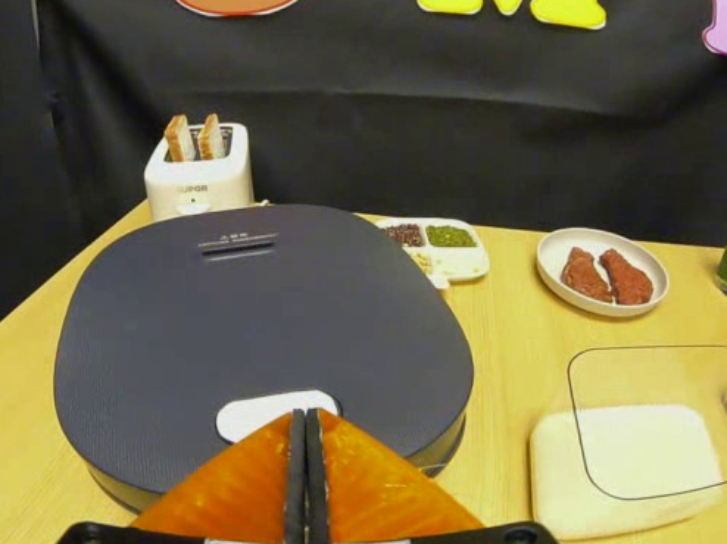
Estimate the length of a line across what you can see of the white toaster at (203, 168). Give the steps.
True size: about 12.1 cm
Edges: (144, 178), (249, 162)
Size in pixels = sqrt((249 - 144)^2 + (178 - 162)^2) = 106 px
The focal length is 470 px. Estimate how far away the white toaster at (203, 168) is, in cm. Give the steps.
Distance from the camera = focal length * true size / size in pixels = 470 * 12.1 / 106 = 53.7 cm
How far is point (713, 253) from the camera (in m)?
0.57
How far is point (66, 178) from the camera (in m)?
0.84
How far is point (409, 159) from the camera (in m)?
0.77
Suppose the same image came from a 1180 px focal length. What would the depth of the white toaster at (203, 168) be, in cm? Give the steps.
Distance from the camera = focal length * true size / size in pixels = 1180 * 12.1 / 106 = 134.7 cm
